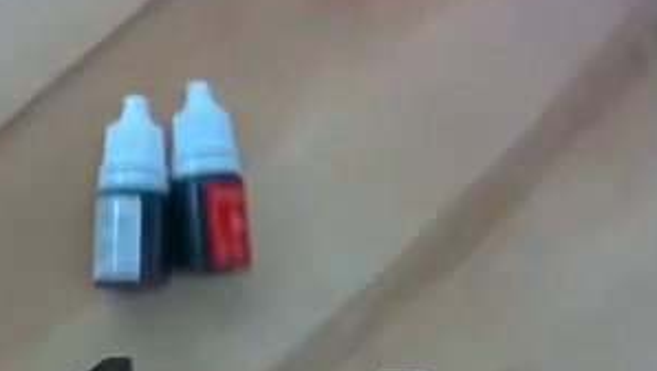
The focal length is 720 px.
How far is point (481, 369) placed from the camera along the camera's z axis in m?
0.202

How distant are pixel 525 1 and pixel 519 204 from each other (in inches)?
2.41

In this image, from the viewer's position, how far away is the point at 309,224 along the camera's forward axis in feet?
0.641

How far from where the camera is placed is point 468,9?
0.737 ft

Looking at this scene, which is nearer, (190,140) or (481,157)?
(190,140)

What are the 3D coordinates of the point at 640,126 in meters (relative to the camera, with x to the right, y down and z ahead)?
(0.090, -0.016, 0.234)

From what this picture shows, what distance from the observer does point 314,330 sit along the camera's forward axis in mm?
189

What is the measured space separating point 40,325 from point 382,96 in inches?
4.43

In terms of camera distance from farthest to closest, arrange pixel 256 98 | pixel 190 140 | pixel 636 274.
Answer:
pixel 636 274
pixel 256 98
pixel 190 140

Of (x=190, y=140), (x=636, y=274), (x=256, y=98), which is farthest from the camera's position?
(x=636, y=274)

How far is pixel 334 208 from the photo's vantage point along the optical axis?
0.199m

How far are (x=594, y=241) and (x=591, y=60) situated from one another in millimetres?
54

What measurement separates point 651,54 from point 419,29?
7.4 centimetres

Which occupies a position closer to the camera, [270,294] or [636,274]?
[270,294]

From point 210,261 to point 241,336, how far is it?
2.6 cm

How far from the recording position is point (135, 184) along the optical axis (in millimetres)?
165

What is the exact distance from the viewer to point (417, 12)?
0.720 ft

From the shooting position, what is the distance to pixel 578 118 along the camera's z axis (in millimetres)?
229

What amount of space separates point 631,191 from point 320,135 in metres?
0.095

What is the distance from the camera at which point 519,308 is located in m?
0.209

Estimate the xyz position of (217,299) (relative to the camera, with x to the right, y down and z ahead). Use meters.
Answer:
(-0.029, 0.030, 0.183)

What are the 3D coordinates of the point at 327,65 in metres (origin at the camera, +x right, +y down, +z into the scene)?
(-0.001, -0.033, 0.207)

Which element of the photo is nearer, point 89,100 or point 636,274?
point 89,100
